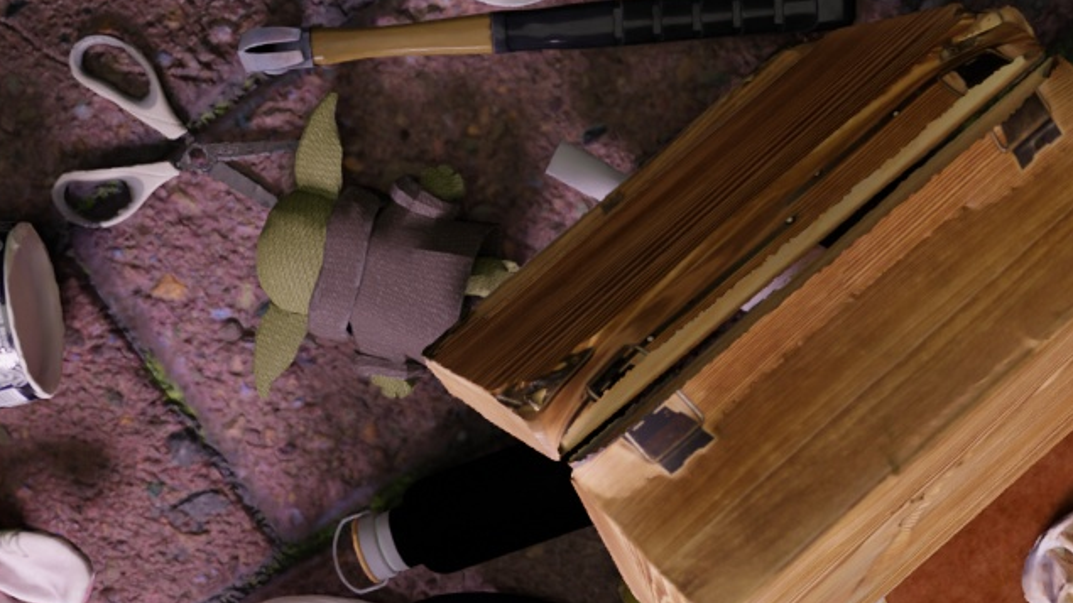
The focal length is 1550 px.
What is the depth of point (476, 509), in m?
0.907
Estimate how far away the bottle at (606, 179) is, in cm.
88.2
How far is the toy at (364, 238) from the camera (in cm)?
89.6
